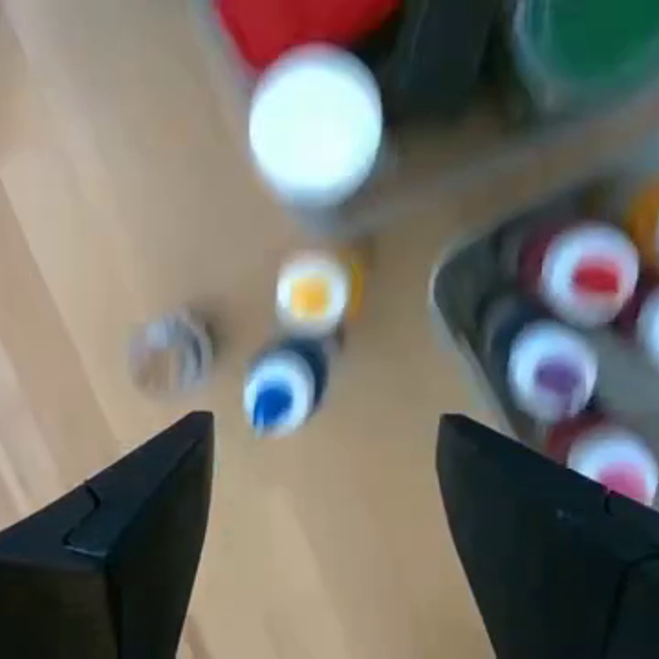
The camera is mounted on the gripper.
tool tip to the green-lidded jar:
14.9 centimeters.
